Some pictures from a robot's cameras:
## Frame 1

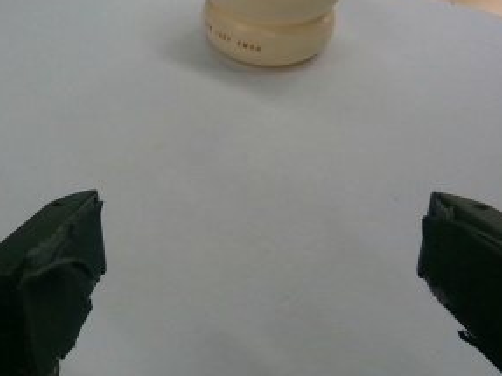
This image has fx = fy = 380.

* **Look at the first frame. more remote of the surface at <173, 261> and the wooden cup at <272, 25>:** the wooden cup at <272, 25>
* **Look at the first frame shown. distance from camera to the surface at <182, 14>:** 33.0 cm
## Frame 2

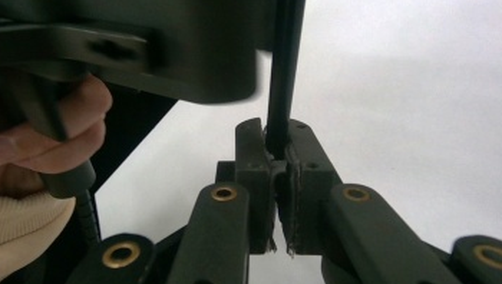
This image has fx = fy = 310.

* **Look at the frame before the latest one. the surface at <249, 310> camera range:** 17.6 cm
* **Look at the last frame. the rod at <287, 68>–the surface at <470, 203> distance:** 11.9 cm
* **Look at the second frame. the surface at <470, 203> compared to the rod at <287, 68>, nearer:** the rod at <287, 68>
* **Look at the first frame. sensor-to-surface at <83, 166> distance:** 21.9 cm
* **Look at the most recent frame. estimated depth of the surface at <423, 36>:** 22.1 cm
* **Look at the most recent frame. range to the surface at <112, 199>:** 39.3 cm
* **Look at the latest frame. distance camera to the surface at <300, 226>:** 8.1 cm
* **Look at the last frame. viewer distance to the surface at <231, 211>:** 6.7 cm
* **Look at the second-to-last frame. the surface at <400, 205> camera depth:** 21.9 cm
